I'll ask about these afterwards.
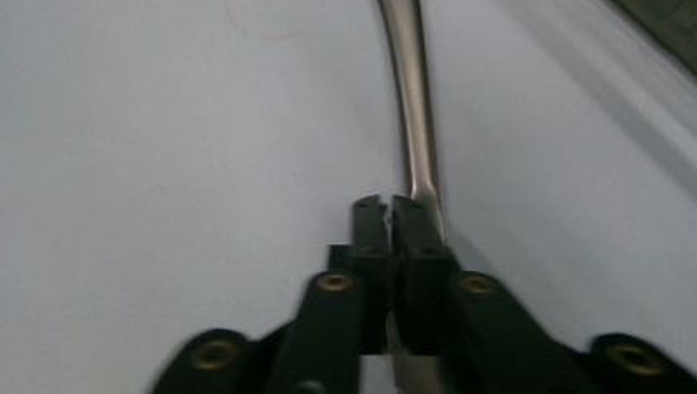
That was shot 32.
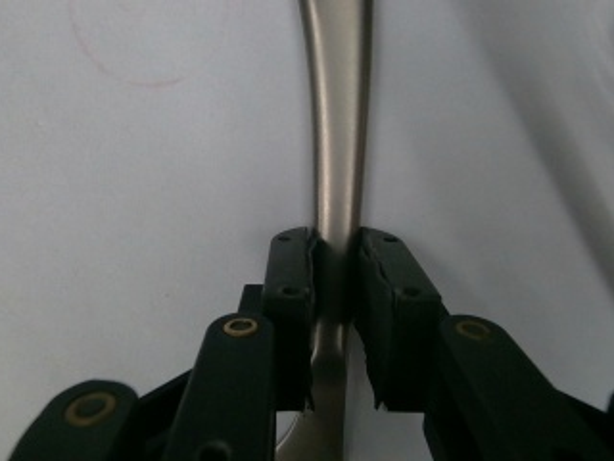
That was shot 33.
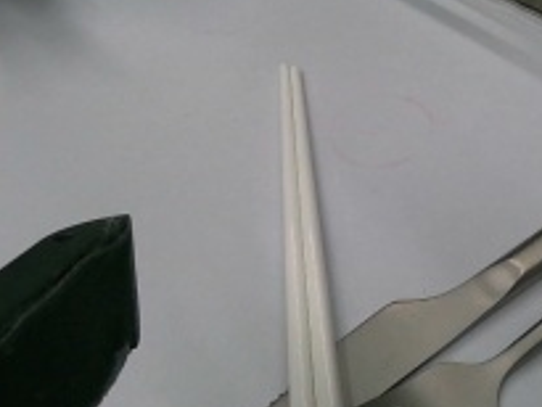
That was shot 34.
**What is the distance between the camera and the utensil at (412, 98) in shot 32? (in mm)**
approximately 127 mm

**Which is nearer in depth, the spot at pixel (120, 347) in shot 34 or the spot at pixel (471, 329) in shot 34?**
the spot at pixel (120, 347) in shot 34

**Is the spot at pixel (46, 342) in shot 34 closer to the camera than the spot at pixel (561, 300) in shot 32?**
yes

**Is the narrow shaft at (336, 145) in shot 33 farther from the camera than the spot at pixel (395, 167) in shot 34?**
no

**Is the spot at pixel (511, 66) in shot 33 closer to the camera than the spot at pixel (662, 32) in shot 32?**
yes

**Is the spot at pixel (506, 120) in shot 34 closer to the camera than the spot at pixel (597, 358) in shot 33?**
no

